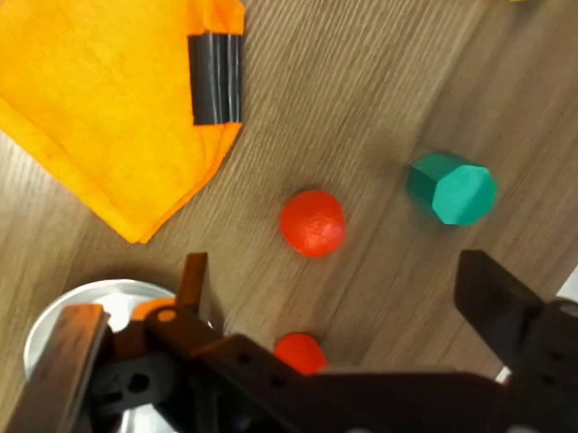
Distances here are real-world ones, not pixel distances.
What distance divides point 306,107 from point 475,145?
0.401ft

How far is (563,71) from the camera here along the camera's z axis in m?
0.319

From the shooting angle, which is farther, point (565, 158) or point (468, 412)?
point (565, 158)

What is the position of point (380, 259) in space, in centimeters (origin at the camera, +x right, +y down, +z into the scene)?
(6.8, 3.2, 34.6)

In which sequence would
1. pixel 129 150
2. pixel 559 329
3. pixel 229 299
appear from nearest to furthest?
pixel 559 329, pixel 129 150, pixel 229 299

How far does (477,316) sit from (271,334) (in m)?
0.222

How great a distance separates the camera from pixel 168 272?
322 mm

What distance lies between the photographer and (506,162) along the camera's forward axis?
0.336 metres

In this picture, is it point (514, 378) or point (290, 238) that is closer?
point (514, 378)

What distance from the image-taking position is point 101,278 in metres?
0.316

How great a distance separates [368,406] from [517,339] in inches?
2.79

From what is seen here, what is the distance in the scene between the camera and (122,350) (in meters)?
0.107

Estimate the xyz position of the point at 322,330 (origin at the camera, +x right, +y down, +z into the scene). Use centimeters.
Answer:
(2.5, 8.9, 35.9)

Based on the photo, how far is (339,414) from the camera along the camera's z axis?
74mm

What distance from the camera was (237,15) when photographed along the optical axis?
0.842 feet

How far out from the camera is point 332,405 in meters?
0.076

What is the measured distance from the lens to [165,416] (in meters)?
0.110

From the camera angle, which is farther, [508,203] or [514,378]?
[508,203]

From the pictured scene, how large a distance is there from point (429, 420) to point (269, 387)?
30 millimetres

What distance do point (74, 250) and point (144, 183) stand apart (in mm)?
75

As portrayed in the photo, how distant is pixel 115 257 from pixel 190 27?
0.161 metres

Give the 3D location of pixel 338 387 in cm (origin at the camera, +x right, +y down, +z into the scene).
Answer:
(0.9, 3.2, 8.5)

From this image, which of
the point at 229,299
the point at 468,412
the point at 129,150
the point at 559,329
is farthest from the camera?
the point at 229,299
